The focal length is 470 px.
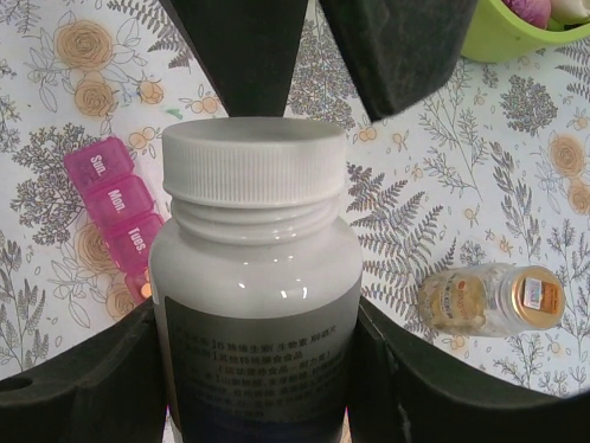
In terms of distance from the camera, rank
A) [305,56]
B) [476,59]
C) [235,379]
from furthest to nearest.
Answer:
[476,59], [305,56], [235,379]

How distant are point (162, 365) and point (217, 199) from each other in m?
0.056

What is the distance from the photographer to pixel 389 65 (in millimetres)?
63

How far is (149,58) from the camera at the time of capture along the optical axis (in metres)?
0.342

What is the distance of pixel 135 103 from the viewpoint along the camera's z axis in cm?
33.2

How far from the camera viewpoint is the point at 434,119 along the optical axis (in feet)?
1.346

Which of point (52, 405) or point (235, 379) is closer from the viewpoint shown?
point (52, 405)

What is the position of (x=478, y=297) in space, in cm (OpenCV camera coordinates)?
(11.9, 5.0, 31.0)

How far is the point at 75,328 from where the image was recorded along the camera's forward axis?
29.0cm

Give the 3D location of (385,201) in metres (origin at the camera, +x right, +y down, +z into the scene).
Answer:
(0.072, -0.015, 0.379)

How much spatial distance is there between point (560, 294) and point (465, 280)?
57mm

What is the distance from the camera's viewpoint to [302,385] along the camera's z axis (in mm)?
100

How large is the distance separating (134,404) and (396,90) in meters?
0.079

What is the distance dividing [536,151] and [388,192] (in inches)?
6.30

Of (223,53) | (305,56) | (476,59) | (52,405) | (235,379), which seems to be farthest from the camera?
(476,59)

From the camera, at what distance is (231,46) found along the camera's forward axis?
0.398 feet

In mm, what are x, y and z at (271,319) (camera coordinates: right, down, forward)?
(-5, 19, 90)

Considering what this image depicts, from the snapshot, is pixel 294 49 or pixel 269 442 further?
pixel 294 49

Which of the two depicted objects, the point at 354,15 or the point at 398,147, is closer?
the point at 354,15

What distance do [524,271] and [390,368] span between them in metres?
0.236

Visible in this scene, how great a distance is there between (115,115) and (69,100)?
0.107ft

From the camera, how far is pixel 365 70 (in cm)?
6.3

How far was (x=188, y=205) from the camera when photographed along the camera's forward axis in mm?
90
